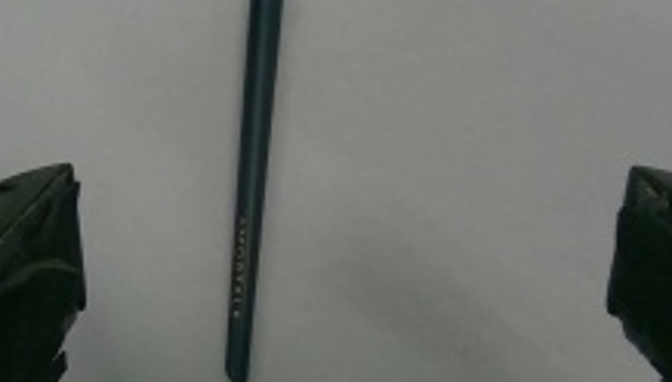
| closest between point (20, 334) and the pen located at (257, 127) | point (20, 334) |
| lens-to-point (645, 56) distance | 17.1 cm |
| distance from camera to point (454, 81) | 16.9 cm |
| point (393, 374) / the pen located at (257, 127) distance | 6.6 cm |
